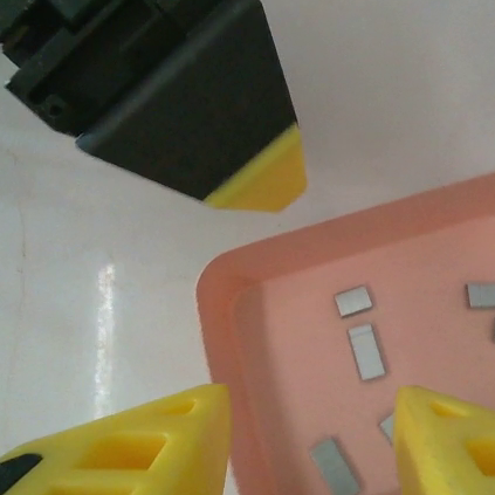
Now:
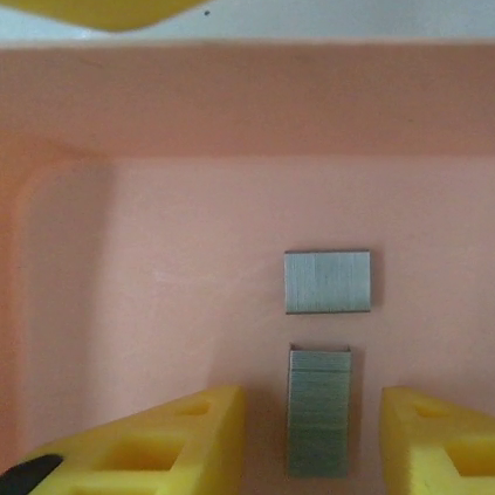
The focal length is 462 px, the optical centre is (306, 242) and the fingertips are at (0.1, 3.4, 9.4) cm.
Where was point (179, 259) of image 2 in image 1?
[295, 310]
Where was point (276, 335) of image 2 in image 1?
[340, 328]
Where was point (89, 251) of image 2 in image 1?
[259, 317]
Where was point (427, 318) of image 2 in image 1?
[395, 304]
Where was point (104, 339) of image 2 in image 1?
[273, 350]
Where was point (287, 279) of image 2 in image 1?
[338, 305]
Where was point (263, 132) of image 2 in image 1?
[317, 251]
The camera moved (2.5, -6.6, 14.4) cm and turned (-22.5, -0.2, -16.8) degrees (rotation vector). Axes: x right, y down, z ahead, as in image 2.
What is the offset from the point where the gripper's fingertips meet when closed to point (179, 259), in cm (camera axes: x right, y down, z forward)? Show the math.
Same point in image 1: (295, 310)
Lens distortion: small
With the camera's turn undone = (295, 310) rotated by (22.5, 0.2, 16.8) degrees = (304, 122)
Parallax in y = 122 - 259 = -137 px
Pixels from centre = 122 - 242 = -120 px
Depth = (focal length × move down - pixels from centre × move ahead) / parallax = (462 × (-6.6) - (-120) × 14.4) / (-137) = (-3049.2 - (-1728)) / (-137) = -1321.2 / (-137) = 9.6 cm
Right of the camera = (x - centre x) × depth / focal length = (179 - 306) × 9.6 / 462 = -2.6 cm
Down from the camera = (y - centre y) × depth / focal length = (259 - 242) × 9.6 / 462 = 0.4 cm
Offset = (right, down, depth) - fingertips = (-2.6, 0.4, 9.6) - (0.1, 3.4, 9.4) = (-2.7, -3.0, 0.2) cm
Between the fingers? no
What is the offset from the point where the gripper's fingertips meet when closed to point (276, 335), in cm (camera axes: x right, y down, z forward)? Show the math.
Same point in image 1: (340, 328)
Lens distortion: small
With the camera's turn undone = (340, 328) rotated by (22.5, 0.2, 16.8) degrees = (342, 153)
Parallax in y = 153 - 335 = -182 px
Pixels from centre = 153 - 242 = -89 px
Depth = (focal length × move down - pixels from centre × move ahead) / parallax = (462 × (-6.6) - (-89) × 14.4) / (-182) = (-3049.2 - (-1281.6)) / (-182) = -1767.6 / (-182) = 9.7 cm
Right of the camera = (x - centre x) × depth / focal length = (276 - 306) × 9.7 / 462 = -0.6 cm
Down from the camera = (y - centre y) × depth / focal length = (335 - 242) × 9.7 / 462 = 2.0 cm
Offset = (right, down, depth) - fingertips = (-0.6, 2.0, 9.7) - (0.1, 3.4, 9.4) = (-0.7, -1.4, 0.3) cm
Between the fingers? maybe
